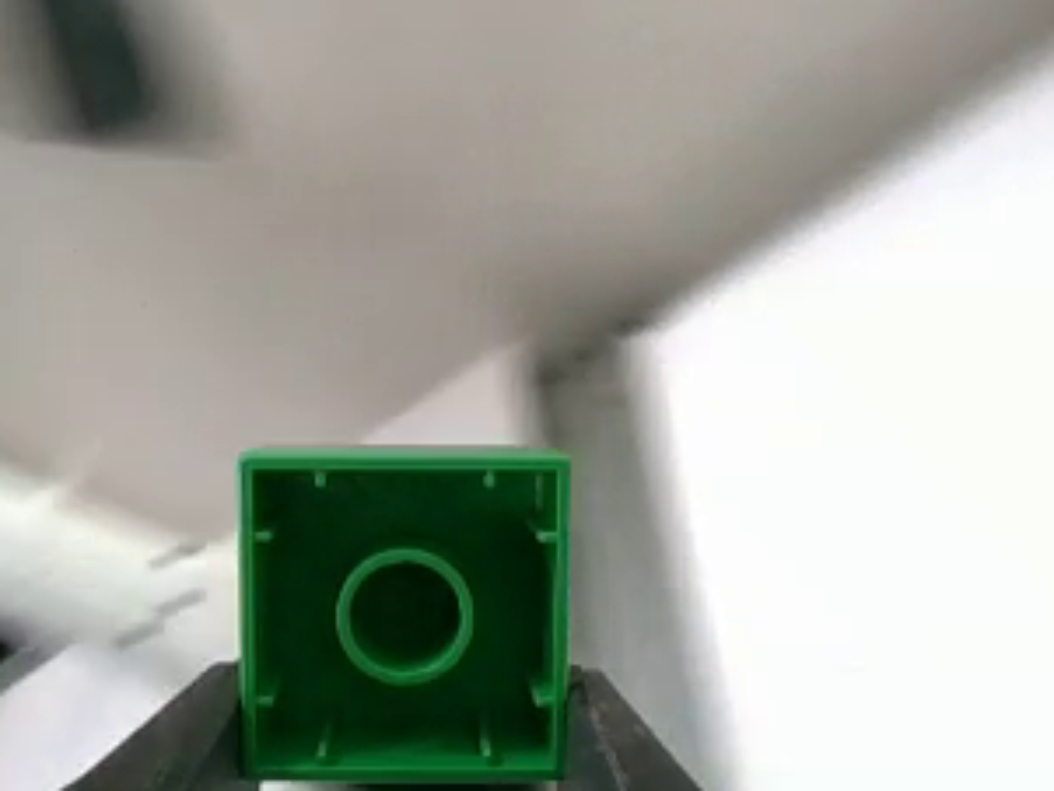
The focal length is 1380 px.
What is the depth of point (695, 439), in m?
0.66
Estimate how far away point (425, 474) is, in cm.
13.1
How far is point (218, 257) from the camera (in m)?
0.78
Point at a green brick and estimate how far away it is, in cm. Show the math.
Position in the image: (404, 568)
Endpoints: (404, 449), (404, 782)
Apparent size = 782 − 449 = 333 px
Real size ≈ 3.3 cm
Depth = focal length × real size / apparent size = 1380 × 3.3 / 333 = 13.7 cm
